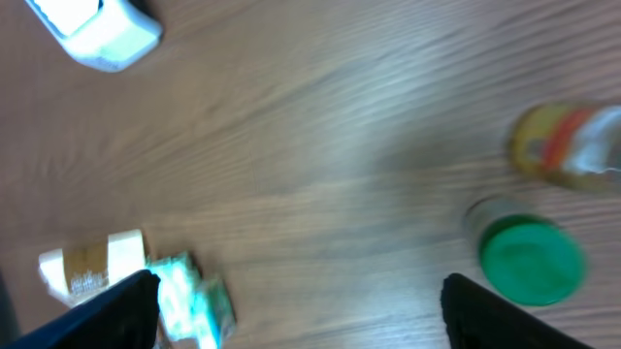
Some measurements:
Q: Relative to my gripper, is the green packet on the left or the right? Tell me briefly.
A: Left, no doubt.
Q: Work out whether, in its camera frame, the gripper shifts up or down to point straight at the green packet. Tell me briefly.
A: Should be down.
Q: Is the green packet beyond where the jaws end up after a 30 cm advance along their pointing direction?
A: No.
